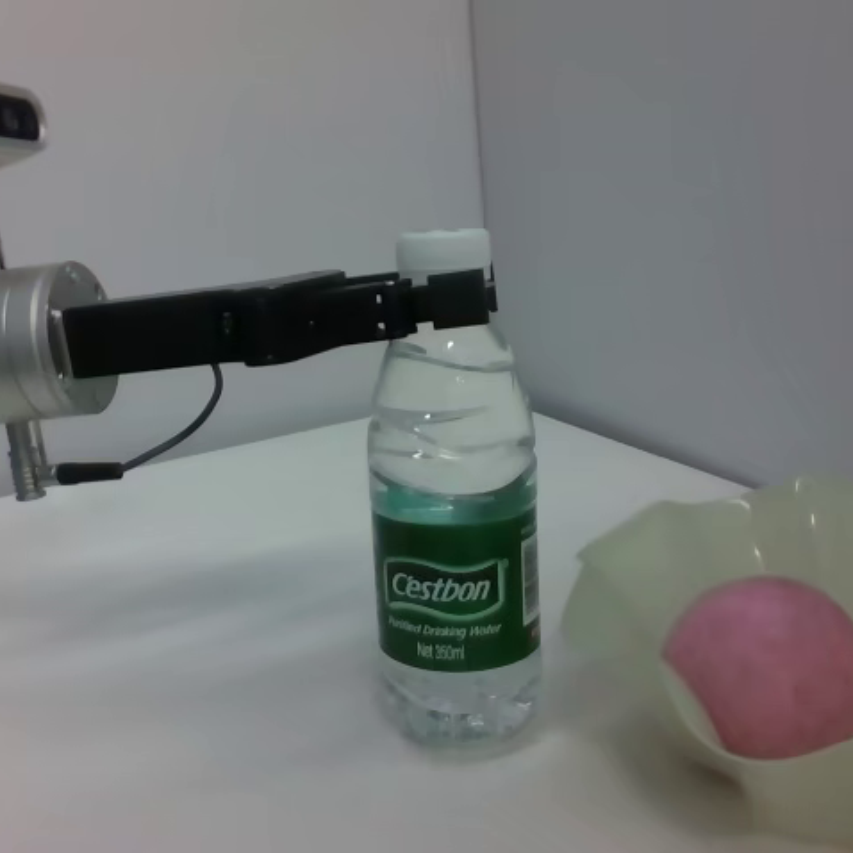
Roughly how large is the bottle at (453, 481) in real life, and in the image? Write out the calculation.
Physical size ≈ 14.4 cm
Edges: (445, 331), (467, 743)
Size in pixels = √((467 − 445)² + (743 − 331)²) = 413 px
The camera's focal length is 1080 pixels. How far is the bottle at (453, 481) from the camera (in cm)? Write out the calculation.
Distance = focal length × physical size ÷ size in pixels = 1080 × 14.4 ÷ 413 = 37.7 cm
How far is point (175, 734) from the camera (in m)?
0.402
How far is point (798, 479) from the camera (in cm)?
45.3
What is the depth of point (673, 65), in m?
0.608
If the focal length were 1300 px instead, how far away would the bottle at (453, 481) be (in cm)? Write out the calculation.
Distance = focal length × physical size ÷ size in pixels = 1300 × 14.4 ÷ 413 = 45.3 cm
